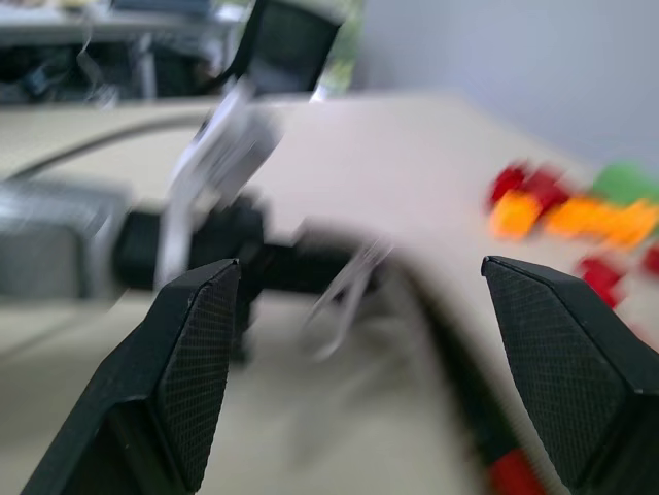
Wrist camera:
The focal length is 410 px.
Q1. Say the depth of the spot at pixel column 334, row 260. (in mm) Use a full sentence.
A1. From the viewpoint of this photo, the spot at pixel column 334, row 260 is 220 mm away.

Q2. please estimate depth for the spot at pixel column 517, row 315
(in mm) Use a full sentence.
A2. In this image, the depth of the spot at pixel column 517, row 315 is roughly 85 mm.

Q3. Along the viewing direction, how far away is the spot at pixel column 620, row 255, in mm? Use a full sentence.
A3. In camera coordinates, the spot at pixel column 620, row 255 has a depth of 426 mm.

